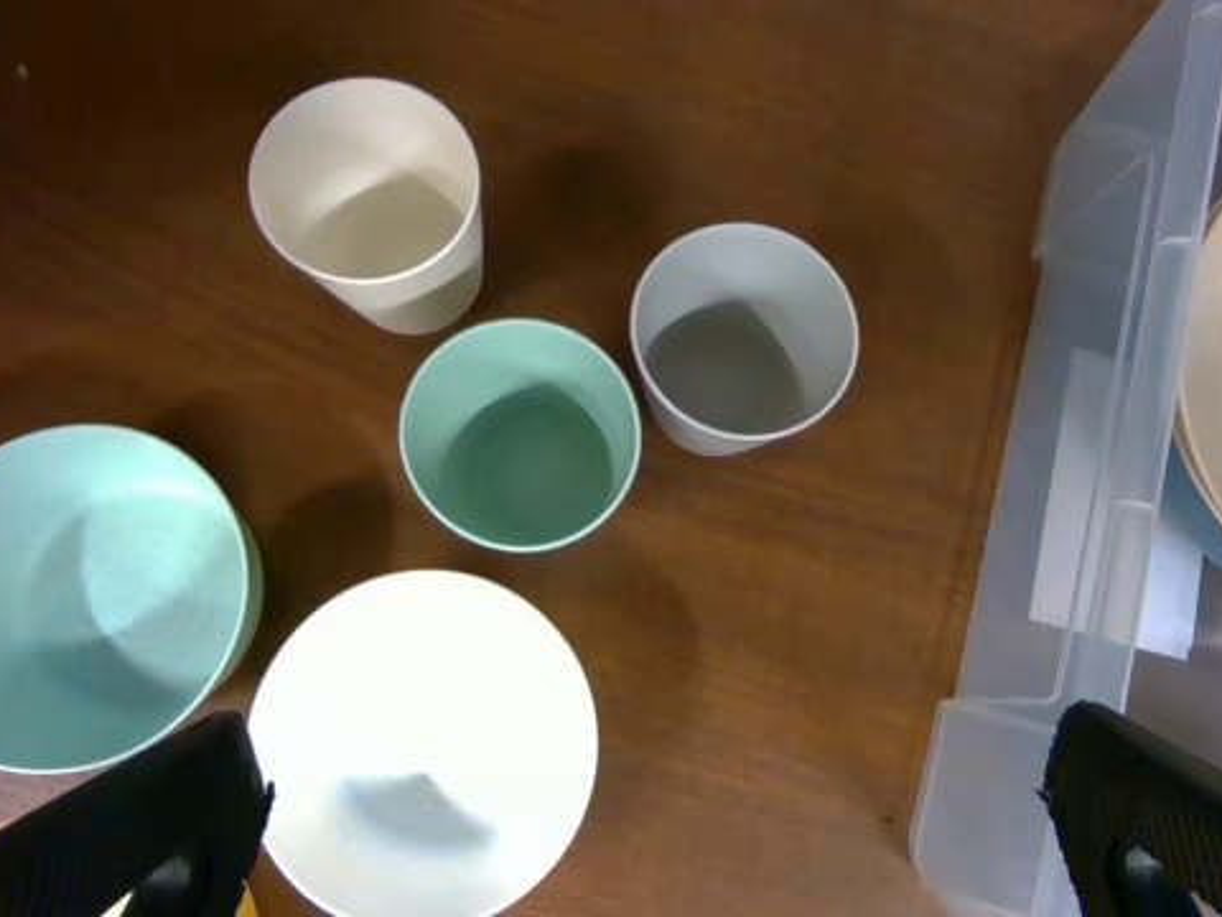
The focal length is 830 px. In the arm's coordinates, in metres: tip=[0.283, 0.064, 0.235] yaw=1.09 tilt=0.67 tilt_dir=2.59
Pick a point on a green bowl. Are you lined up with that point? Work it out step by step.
Green bowl: pixel (77, 571)
Where the gripper would land, going straight down: (625, 670)
Gap right in the image ~ -0.221 m
Gap up in the image ~ 0.036 m
Image right, in the arm's axes = (cos(yaw), sin(yaw)) = (cos(1.09), sin(1.09)) = (0.462, 0.887)
Image up, in the arm's axes = (-sin(yaw), cos(yaw)) = (-0.887, 0.462)
Move = gap right * image right + gap up * image up = -0.221 * (0.462, 0.887) + 0.036 * (-0.887, 0.462) = (-0.134, -0.179) m
Goal = tip + move = (0.283, 0.064) + (-0.134, -0.179) = (0.149, -0.115) m
Distance to move = sqrt((-0.134)**2 + (-0.179)**2) = 0.224 m
Lined up (within 0.02 m)? 0.224 >= 0.02, so no
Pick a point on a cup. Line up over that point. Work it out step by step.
Cup: pixel (744, 327)
Where the gripper would land, going straight down: (625, 670)
Gap right in the image ~ 0.047 m
Gap up in the image ~ 0.142 m
Image right, in the arm's axes = (cos(yaw), sin(yaw)) = (cos(1.09), sin(1.09)) = (0.462, 0.887)
Image up, in the arm's axes = (-sin(yaw), cos(yaw)) = (-0.887, 0.462)
Move = gap right * image right + gap up * image up = 0.047 * (0.462, 0.887) + 0.142 * (-0.887, 0.462) = (-0.104, 0.107) m
Goal = tip + move = (0.283, 0.064) + (-0.104, 0.107) = (0.179, 0.171) m
Distance to move = sqrt((-0.104)**2 + 0.107**2) = 0.149 m
Already lined up (within 0.02 m)? 0.149 >= 0.02, so no
